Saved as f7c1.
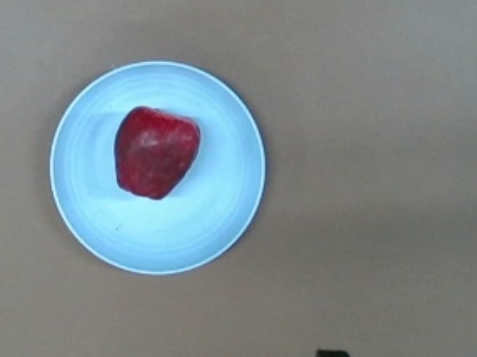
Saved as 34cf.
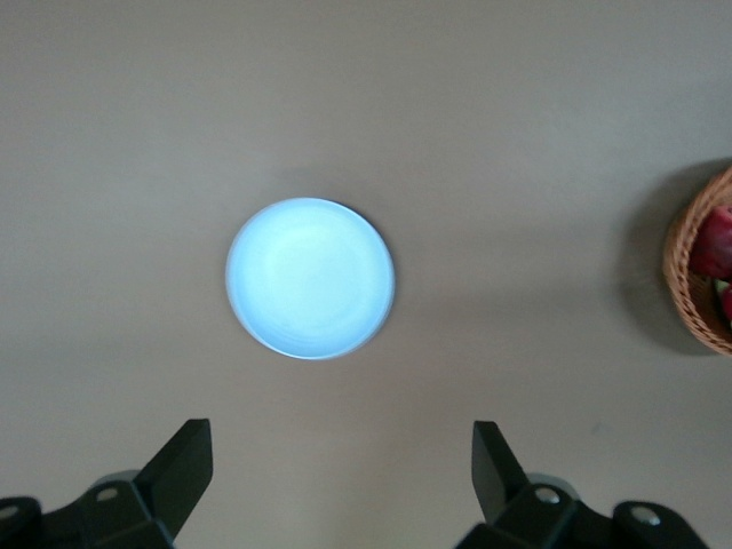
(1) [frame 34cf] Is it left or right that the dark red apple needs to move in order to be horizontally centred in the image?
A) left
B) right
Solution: A
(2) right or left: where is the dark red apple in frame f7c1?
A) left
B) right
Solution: A
